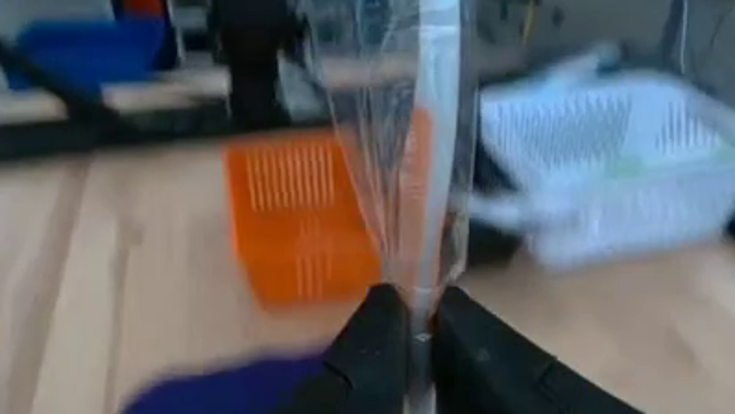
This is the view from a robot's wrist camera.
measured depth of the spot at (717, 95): 281.8 centimetres
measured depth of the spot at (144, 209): 52.6 centimetres
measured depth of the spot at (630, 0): 400.5 centimetres
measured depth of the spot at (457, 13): 10.6 centimetres
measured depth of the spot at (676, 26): 288.8 centimetres
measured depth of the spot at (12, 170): 57.7 centimetres
